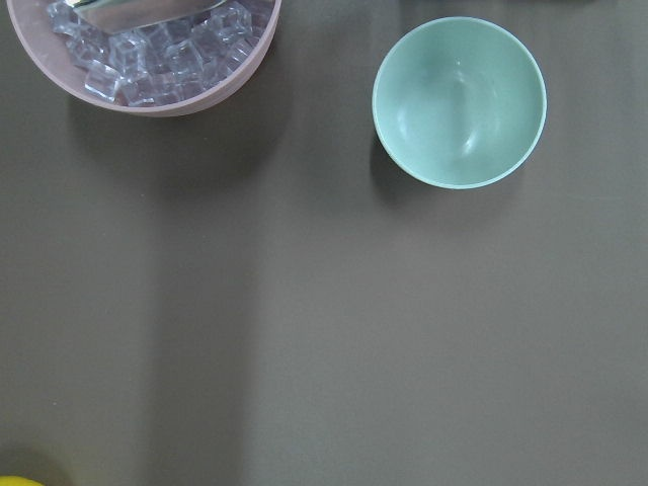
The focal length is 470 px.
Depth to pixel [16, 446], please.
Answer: around 417 mm
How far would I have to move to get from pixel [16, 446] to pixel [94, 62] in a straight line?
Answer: around 342 mm
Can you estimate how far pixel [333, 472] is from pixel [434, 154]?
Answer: around 296 mm
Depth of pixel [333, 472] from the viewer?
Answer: around 416 mm
